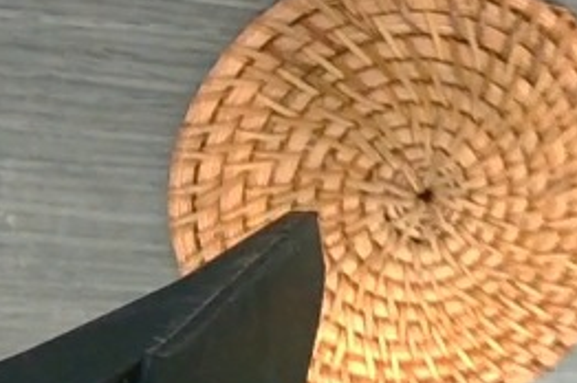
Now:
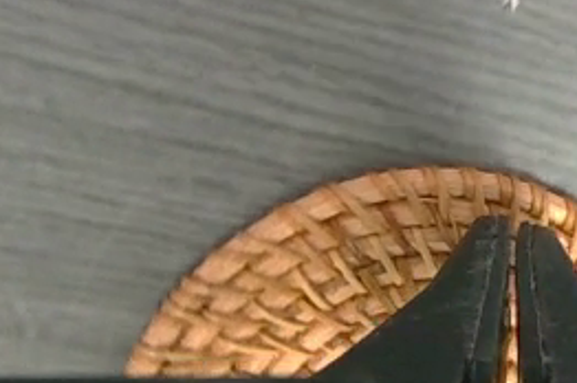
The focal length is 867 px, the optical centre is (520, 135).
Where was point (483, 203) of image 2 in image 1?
moved
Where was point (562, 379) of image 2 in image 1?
on the gripper
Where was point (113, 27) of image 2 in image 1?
out of view
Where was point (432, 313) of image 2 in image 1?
on the gripper
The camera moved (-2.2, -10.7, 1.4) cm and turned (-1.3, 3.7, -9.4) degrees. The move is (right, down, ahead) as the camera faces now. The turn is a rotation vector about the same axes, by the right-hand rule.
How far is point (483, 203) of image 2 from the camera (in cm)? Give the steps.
Match in image 1: it moved, so can't triangulate
Depth by eye ≈ 15.1 cm
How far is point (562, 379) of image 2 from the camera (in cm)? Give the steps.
Match in image 1: it moves with the camera, so can't triangulate
Depth by eye ≈ 7.9 cm
